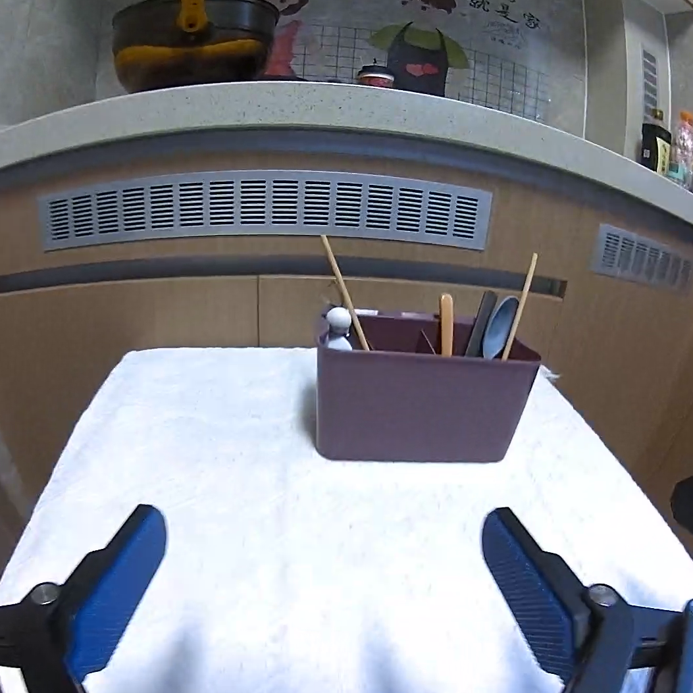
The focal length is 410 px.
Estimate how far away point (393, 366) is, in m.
0.296
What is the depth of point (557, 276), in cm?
50.4
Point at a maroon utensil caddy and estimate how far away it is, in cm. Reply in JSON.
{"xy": [387, 402], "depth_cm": 31.4}
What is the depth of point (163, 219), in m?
0.437
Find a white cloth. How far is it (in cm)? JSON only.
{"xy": [322, 637], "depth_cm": 20.8}
